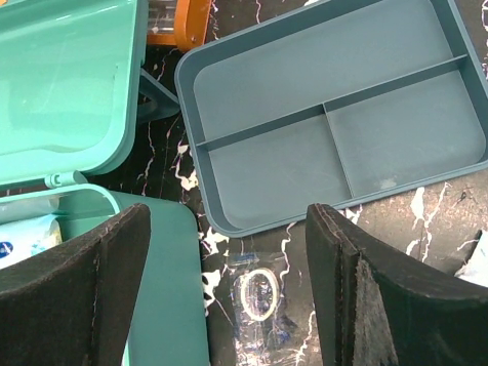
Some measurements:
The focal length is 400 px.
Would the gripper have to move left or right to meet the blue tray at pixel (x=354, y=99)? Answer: Right, that's it.
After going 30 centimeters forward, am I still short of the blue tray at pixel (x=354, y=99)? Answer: no
